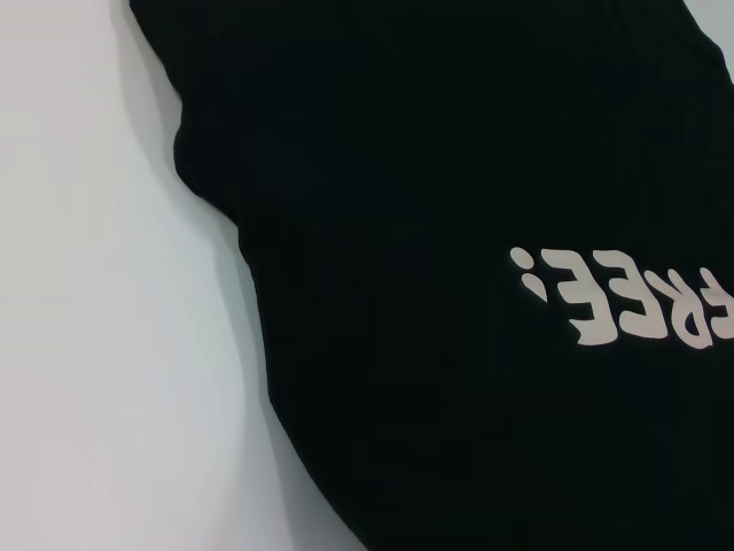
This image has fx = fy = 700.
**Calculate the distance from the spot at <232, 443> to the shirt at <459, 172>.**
189 mm.

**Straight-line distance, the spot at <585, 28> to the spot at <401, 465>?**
398 mm.

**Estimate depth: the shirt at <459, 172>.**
355 mm.

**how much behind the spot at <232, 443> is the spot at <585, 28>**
286 mm.

